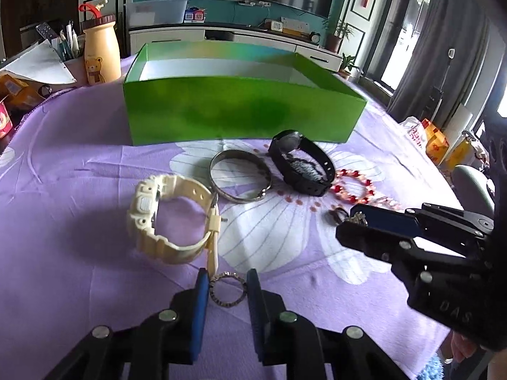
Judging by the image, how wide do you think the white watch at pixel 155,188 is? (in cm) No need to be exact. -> 6
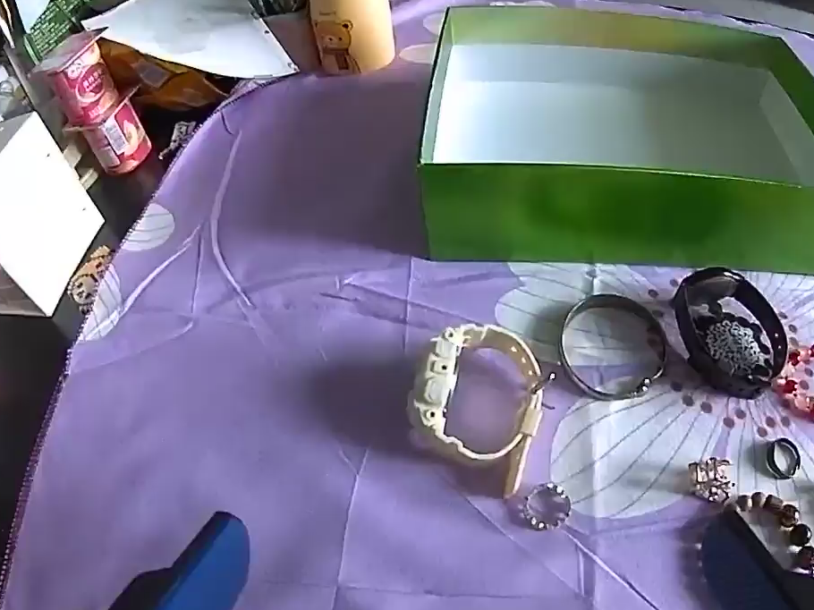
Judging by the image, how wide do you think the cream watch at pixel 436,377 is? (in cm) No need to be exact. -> 6
